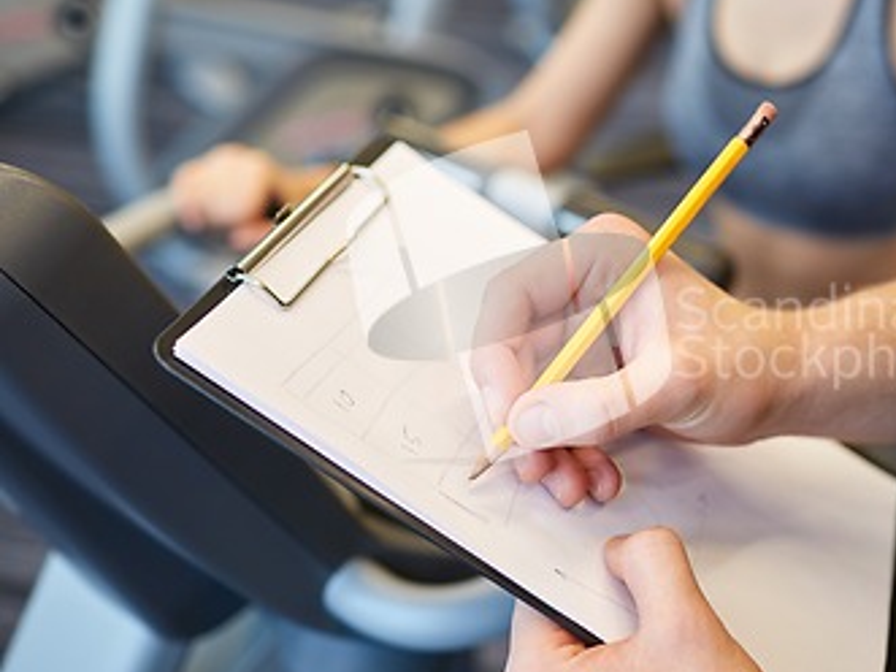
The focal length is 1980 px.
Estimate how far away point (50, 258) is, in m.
0.702
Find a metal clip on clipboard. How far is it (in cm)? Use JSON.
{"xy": [299, 223], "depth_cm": 74.8}
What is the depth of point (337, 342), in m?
0.729
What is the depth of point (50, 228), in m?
0.704
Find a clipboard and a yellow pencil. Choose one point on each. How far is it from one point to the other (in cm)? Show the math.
Clipboard: at (426, 437), depth ~ 72.9 cm
Yellow pencil: at (640, 269), depth ~ 76.7 cm
Offset across the image ~ 10.0 cm
Depth offset = 76.7 - 72.9 = 3.8 cm
Distance = sqrt(offset across the image**2 + depth offset**2) = sqrt(10.0**2 + 3.8**2) = 10.7 cm
